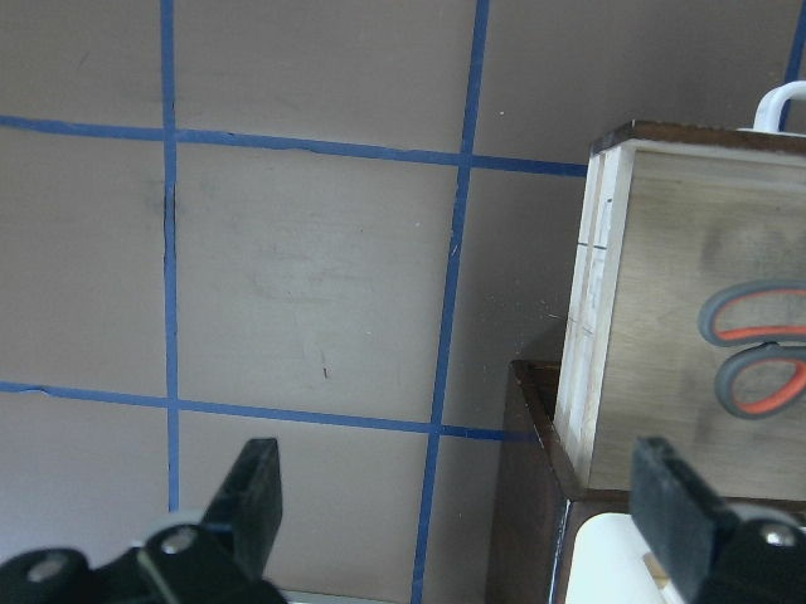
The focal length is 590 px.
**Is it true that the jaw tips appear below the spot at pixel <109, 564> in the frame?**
no

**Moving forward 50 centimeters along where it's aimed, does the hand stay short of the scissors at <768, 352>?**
no

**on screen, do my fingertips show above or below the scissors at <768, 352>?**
below

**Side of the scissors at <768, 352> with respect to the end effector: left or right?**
right

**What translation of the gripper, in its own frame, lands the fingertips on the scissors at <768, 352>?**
21.0 centimeters right, 3.8 centimeters down, 21.5 centimeters forward

